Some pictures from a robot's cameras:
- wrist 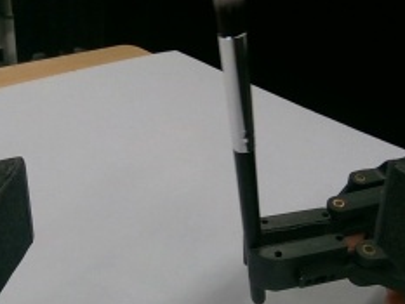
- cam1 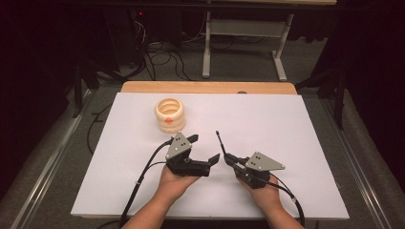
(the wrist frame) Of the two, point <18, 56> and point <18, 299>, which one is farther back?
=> Point <18, 56>.
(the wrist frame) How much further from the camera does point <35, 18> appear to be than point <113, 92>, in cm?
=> 119.3 cm.
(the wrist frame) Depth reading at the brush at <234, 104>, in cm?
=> 11.7 cm.
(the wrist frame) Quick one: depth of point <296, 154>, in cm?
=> 40.5 cm.
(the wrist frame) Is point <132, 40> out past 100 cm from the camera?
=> Yes.
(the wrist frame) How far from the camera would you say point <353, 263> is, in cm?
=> 16.3 cm.
